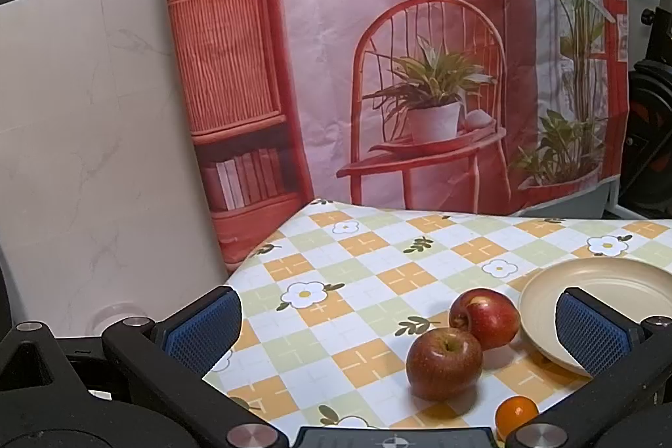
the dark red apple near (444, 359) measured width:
6.4 cm
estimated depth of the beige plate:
50.4 cm
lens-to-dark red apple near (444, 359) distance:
38.3 cm
